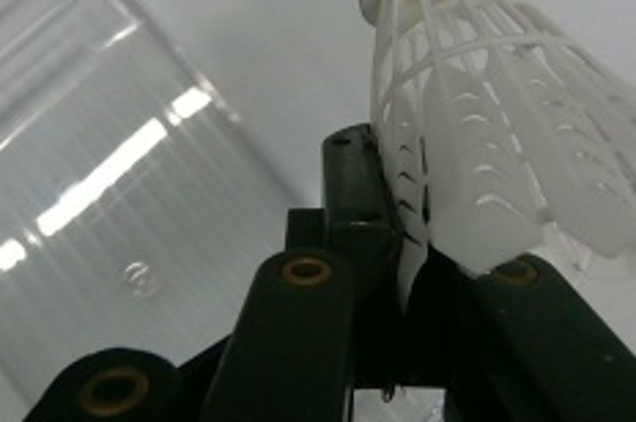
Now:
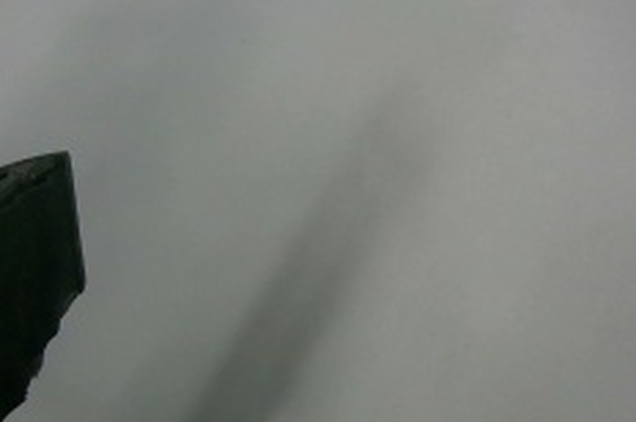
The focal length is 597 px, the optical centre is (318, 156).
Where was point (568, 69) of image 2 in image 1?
out of view
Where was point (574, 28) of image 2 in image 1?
out of view
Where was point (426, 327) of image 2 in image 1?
out of view
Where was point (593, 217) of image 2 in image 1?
out of view
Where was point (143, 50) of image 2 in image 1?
out of view
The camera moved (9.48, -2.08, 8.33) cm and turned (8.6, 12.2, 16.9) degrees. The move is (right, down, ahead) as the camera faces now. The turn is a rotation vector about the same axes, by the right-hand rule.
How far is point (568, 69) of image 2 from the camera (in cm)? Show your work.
Match in image 1: out of view, so can't triangulate
Estimated depth ≈ 22.7 cm
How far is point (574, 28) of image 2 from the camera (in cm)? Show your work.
Match in image 1: out of view, so can't triangulate
Estimated depth ≈ 23.2 cm
